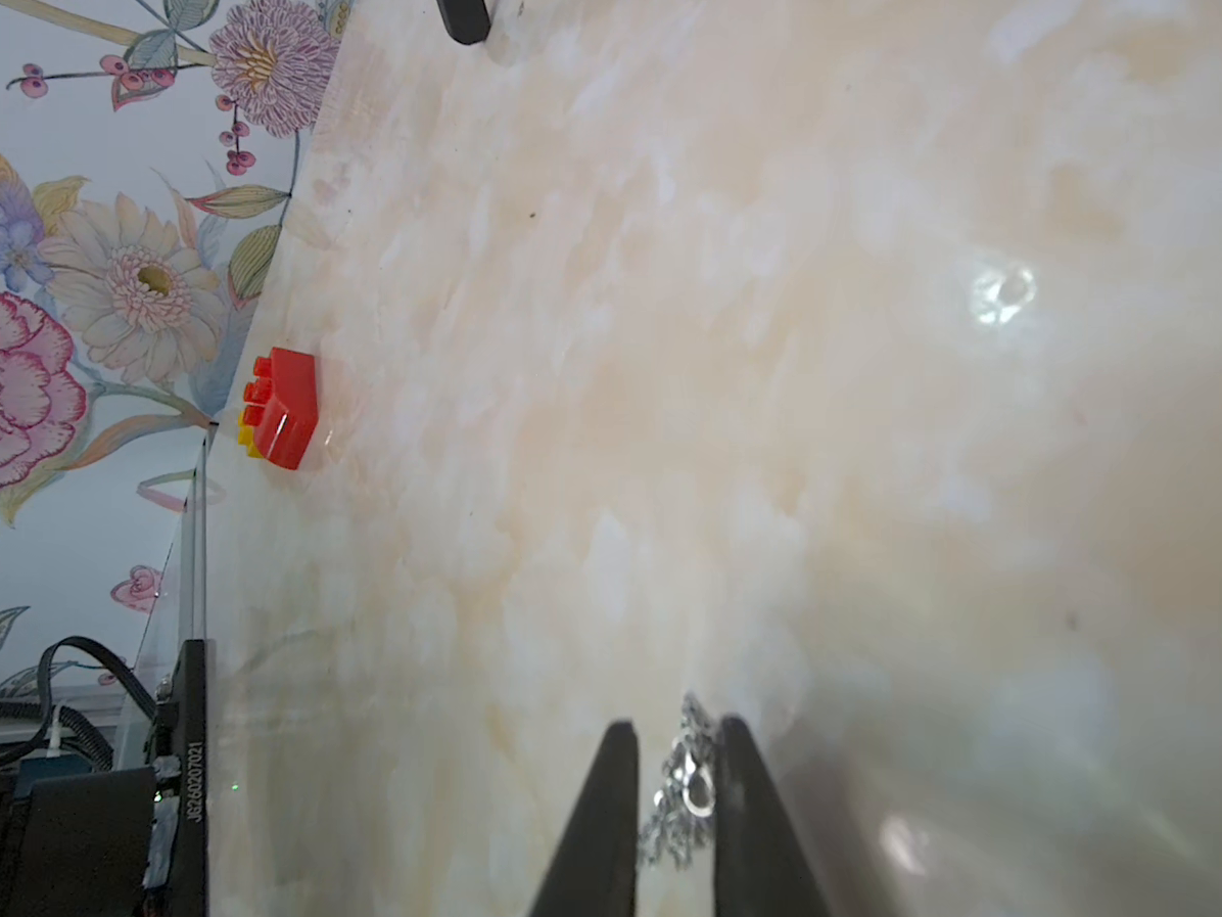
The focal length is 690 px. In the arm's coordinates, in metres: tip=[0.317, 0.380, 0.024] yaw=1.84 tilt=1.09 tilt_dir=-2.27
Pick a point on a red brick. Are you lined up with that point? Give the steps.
Red brick: pixel (279, 409)
Spot straight below the gripper: (736, 759)
Offset right in the picture ≈ -0.267 m
Offset up in the picture ≈ 0.110 m
Picture right, in the arm's axes = (cos(yaw), sin(yaw)) = (cos(1.84), sin(1.84)) = (-0.266, 0.964)
Picture up, in the arm's axes = (-sin(yaw), cos(yaw)) = (-0.964, -0.266)
Move = offset right × picture right + offset up × picture up = -0.267 × (-0.266, 0.964) + 0.110 × (-0.964, -0.266) = (-0.035, -0.287) m
Target = tip + move = (0.317, 0.380) + (-0.035, -0.287) = (0.282, 0.093) m
Distance to move = √((-0.035)² + (-0.287)²) = 0.289 m
Lined up (within 0.02 m)? 0.289 ≥ 0.02, so no
